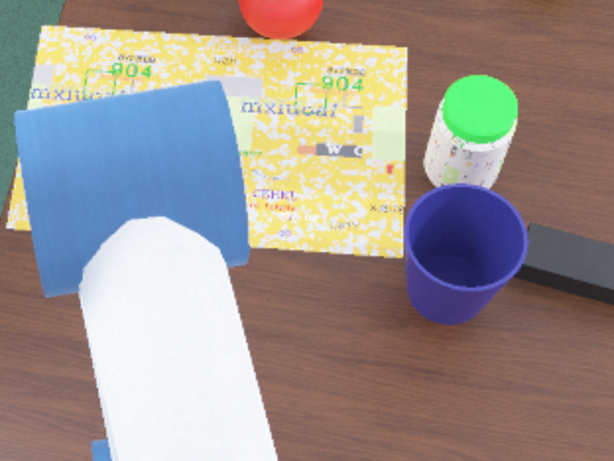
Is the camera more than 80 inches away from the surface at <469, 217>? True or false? false
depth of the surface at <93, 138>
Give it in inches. 20.6 inches
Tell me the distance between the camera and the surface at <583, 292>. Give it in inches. 42.7 inches
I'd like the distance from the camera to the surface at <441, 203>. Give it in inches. 40.9 inches
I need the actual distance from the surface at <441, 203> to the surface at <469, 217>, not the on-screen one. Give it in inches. 1.2 inches
